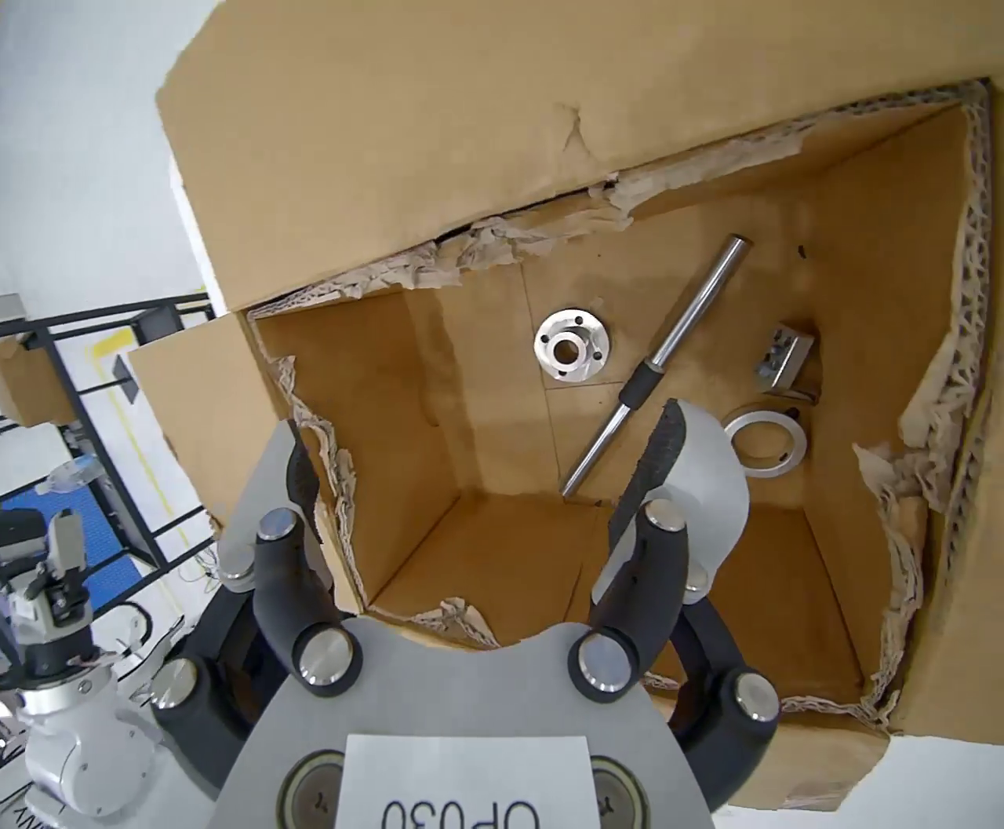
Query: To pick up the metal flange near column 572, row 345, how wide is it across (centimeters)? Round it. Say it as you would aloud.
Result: Six centimetres.
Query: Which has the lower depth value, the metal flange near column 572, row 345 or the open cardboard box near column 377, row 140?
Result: The open cardboard box.
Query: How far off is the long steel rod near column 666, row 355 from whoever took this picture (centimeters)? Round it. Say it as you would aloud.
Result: Twenty-five centimetres.
